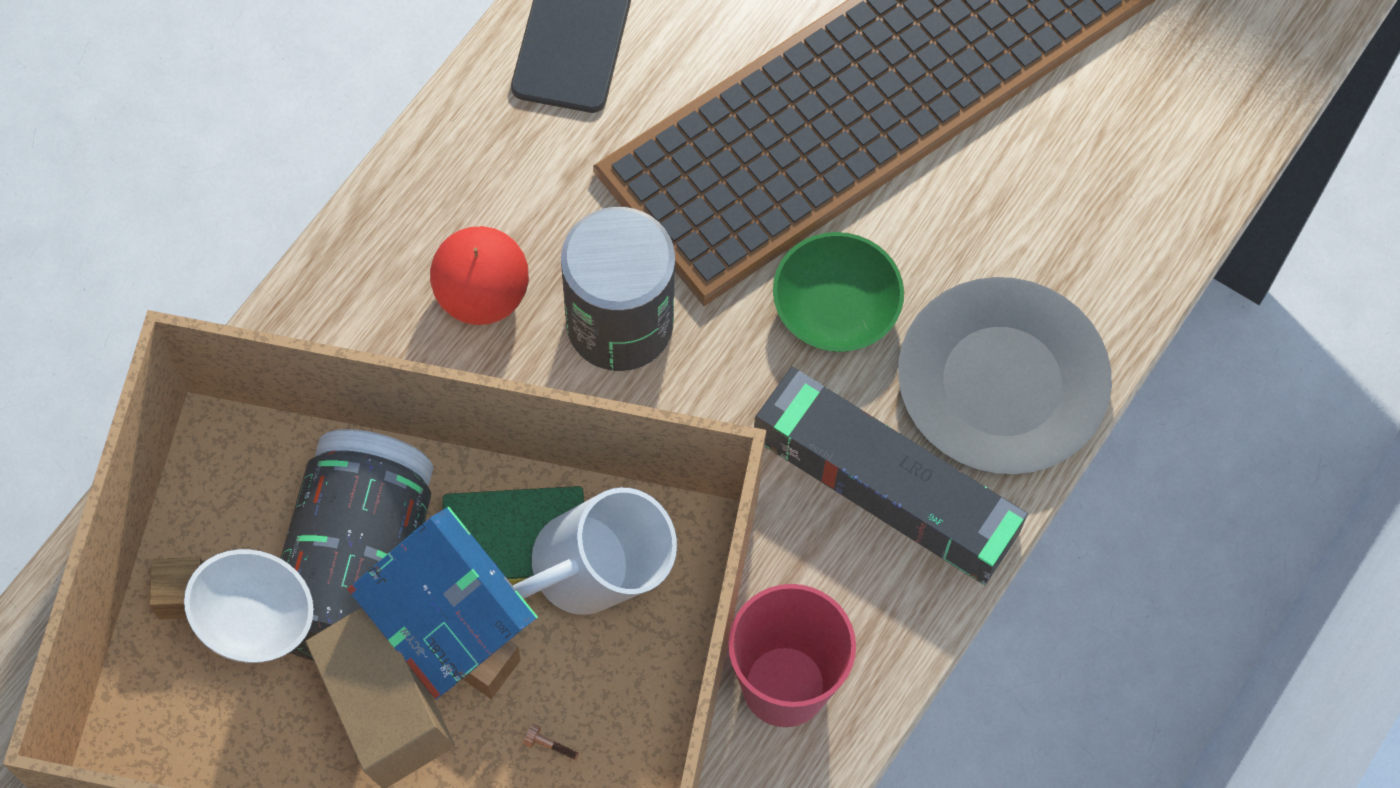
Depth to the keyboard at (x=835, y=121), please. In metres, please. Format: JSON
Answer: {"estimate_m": 1.74}
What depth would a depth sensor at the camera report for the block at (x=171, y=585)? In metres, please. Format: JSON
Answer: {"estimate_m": 1.58}
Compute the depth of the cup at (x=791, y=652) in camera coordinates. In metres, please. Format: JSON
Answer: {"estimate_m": 1.60}
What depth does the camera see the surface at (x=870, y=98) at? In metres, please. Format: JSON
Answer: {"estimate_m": 1.74}
